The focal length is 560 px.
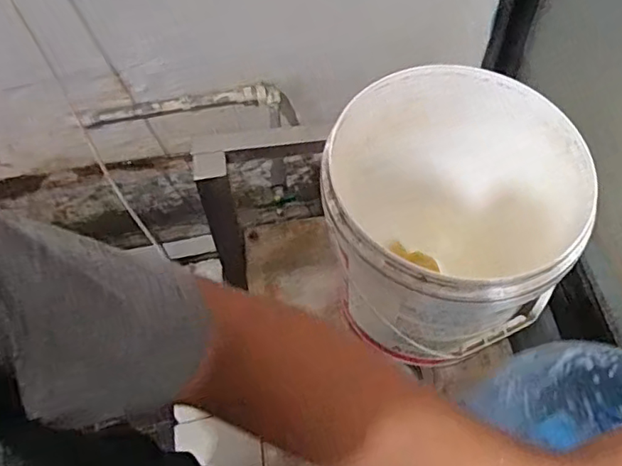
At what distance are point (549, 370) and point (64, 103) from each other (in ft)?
3.327

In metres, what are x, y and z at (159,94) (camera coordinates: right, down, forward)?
(-0.286, -0.276, 1.133)

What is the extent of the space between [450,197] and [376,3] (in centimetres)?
45.4

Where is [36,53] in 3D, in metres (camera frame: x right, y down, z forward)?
(-0.456, -0.312, 1.016)

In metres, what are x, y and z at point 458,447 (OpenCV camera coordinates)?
(0.090, 0.127, 0.335)

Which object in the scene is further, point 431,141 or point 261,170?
point 261,170

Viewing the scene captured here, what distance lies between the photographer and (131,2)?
99.2 cm

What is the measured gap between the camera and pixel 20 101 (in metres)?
1.103

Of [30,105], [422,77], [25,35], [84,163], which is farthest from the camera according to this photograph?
[84,163]

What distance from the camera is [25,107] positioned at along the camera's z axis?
1.116 metres

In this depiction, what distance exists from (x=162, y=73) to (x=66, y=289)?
0.869 meters

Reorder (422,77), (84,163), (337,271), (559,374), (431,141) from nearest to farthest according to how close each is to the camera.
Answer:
(559,374)
(422,77)
(431,141)
(337,271)
(84,163)

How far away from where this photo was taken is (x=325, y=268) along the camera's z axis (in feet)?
2.912

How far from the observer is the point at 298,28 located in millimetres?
1076

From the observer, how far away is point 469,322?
0.622 metres

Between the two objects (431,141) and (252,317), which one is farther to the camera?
(431,141)

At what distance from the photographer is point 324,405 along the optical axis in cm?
36.7

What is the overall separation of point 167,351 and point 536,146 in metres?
0.576

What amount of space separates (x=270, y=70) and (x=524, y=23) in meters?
0.532

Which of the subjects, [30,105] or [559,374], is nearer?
[559,374]

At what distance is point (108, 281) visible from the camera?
12.84 inches

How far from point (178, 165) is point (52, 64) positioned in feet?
1.141

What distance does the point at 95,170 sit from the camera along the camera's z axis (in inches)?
49.66
